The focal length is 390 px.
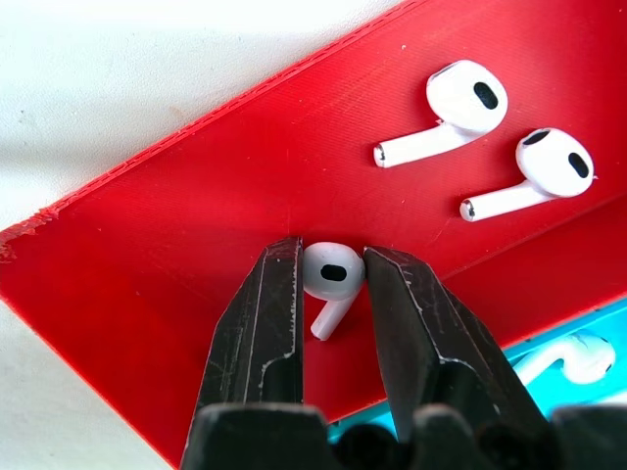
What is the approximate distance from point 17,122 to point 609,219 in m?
0.15

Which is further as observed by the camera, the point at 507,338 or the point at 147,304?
the point at 147,304

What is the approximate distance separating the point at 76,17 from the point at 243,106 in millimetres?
42

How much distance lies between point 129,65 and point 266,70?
3.2 centimetres

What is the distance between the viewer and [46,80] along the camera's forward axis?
91mm

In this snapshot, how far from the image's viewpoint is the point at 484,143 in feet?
0.33

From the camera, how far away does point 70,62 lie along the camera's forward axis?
9.0 centimetres

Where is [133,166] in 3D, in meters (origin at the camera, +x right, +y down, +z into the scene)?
(-0.044, -0.016, 0.097)

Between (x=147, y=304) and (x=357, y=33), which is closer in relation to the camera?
(x=357, y=33)

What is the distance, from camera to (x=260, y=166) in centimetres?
9.9

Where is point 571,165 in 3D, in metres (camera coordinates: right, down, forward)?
(0.062, -0.015, 0.090)

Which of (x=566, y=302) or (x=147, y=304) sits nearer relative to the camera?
(x=566, y=302)

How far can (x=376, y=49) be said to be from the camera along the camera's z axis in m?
0.09

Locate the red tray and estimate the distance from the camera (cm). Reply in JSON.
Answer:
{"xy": [196, 235], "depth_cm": 10.3}

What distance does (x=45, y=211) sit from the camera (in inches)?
3.72

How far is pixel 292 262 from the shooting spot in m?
0.08

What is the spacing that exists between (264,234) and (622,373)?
132mm

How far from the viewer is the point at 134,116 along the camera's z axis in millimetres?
95
